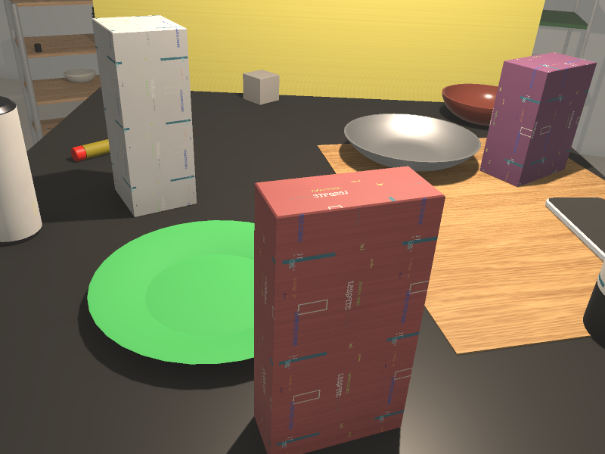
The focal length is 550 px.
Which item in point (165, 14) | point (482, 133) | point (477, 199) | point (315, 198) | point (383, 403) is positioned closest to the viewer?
point (315, 198)

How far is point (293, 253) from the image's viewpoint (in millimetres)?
268

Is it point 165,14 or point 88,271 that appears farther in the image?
point 165,14

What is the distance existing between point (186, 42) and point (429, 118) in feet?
1.369

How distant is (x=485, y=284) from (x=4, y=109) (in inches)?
18.20

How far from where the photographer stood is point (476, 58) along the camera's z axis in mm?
1036

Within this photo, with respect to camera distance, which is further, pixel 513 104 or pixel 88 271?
pixel 513 104

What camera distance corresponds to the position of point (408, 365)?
1.116 ft

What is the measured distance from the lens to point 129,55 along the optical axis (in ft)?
1.705

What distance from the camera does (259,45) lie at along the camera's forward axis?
1025 millimetres

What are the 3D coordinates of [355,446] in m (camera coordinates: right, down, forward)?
(0.034, 0.141, 0.355)

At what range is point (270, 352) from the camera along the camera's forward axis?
0.993 ft

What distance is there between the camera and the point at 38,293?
1.566 ft

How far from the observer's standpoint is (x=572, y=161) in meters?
0.792

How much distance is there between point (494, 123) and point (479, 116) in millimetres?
179

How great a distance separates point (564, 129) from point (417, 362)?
1.465 feet

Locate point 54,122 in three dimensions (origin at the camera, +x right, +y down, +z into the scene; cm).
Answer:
(-88.9, -37.3, 198.8)

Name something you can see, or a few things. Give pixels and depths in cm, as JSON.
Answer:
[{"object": "box", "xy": [535, 116], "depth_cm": 66.1}, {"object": "plate", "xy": [181, 293], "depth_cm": 47.9}]
